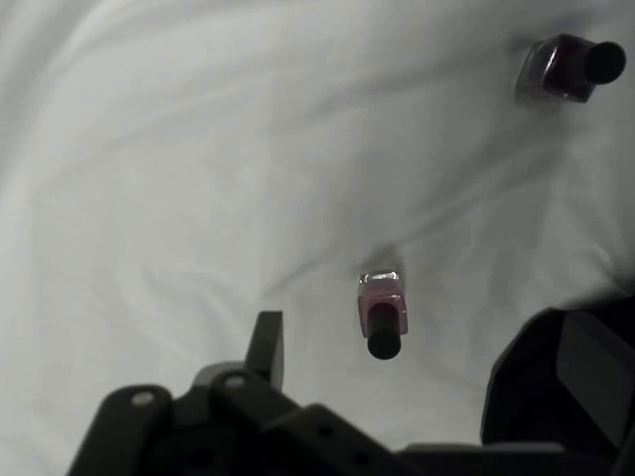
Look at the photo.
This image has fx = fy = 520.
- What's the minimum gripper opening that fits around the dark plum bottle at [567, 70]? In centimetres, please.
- Approximately 3.1 cm.
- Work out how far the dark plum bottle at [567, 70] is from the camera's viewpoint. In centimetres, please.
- Approximately 24.8 cm.
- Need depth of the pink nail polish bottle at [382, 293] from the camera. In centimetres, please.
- Approximately 29.6 cm.
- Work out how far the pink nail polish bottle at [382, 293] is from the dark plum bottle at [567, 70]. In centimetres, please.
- Approximately 14.6 cm.
